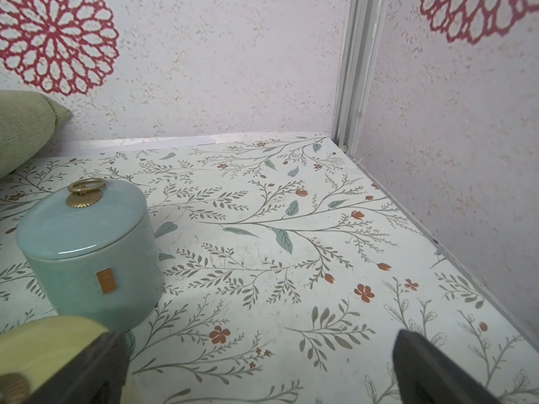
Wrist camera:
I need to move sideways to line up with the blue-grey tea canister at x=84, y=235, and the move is 11 centimeters left.
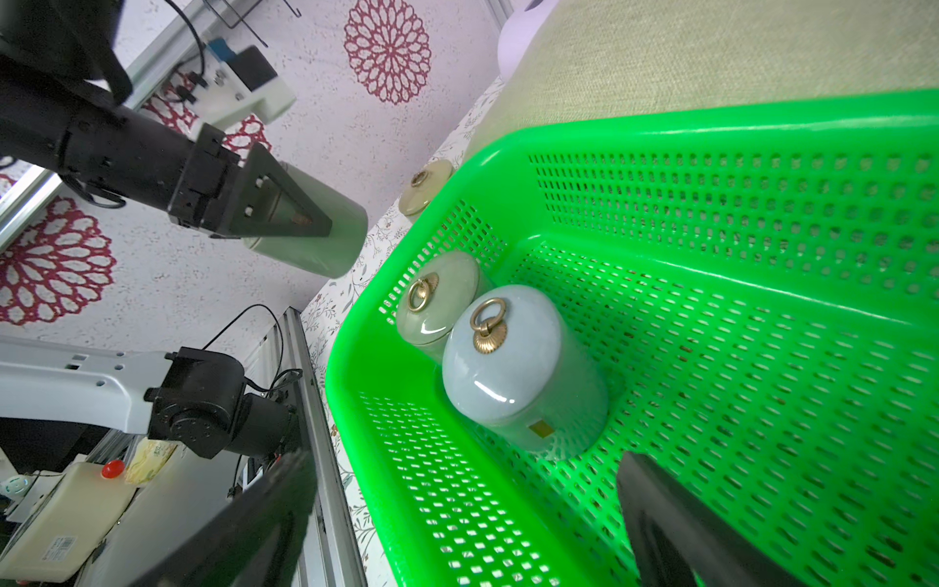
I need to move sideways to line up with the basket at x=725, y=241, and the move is 16 centimeters right.
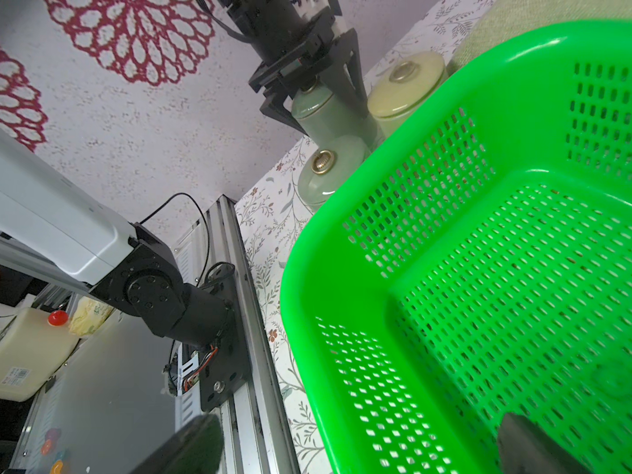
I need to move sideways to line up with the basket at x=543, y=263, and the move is 14 centimeters right.
